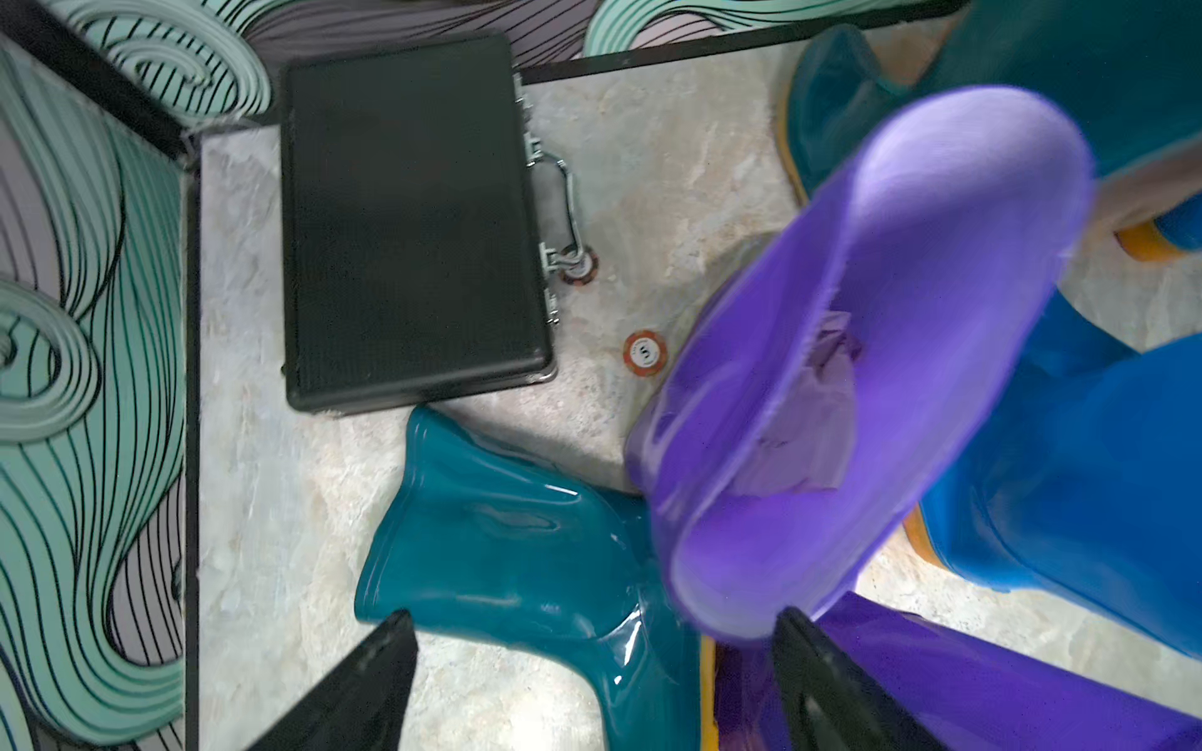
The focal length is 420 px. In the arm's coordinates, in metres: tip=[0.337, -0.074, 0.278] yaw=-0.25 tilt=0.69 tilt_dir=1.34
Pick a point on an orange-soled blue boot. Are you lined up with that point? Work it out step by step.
Orange-soled blue boot: at (515, 556)
Where the gripper would land if it went straight down: (598, 523)
Gap right in the image ~ -0.064 m
Gap up in the image ~ -0.023 m
Image right, in the arm's axes = (cos(yaw), sin(yaw)) = (cos(-0.25), sin(-0.25)) = (0.969, -0.247)
Image up, in the arm's axes = (-sin(yaw), cos(yaw)) = (0.247, 0.969)
Move = gap right * image right + gap up * image up = -0.064 * (0.969, -0.247) + (-0.023) * (0.247, 0.969) = (-0.068, -0.006) m
New position = tip + move = (0.337, -0.074) + (-0.068, -0.006) = (0.269, -0.080) m
Distance to move = sqrt((-0.068)**2 + (-0.006)**2) = 0.068 m
Lined up (within 0.02 m)? 0.068 >= 0.02, so no
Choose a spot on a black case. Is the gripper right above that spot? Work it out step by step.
Black case: at (415, 285)
Where the gripper would land if it went straight down: (598, 523)
Gap right in the image ~ -0.143 m
Gap up in the image ~ 0.171 m
Image right, in the arm's axes = (cos(yaw), sin(yaw)) = (cos(-0.25), sin(-0.25)) = (0.969, -0.247)
Image up, in the arm's axes = (-sin(yaw), cos(yaw)) = (0.247, 0.969)
Move = gap right * image right + gap up * image up = -0.143 * (0.969, -0.247) + 0.171 * (0.247, 0.969) = (-0.096, 0.201) m
New position = tip + move = (0.337, -0.074) + (-0.096, 0.201) = (0.241, 0.127) m
Distance to move = sqrt((-0.096)**2 + 0.201**2) = 0.223 m
Lined up (within 0.02 m)? 0.223 >= 0.02, so no
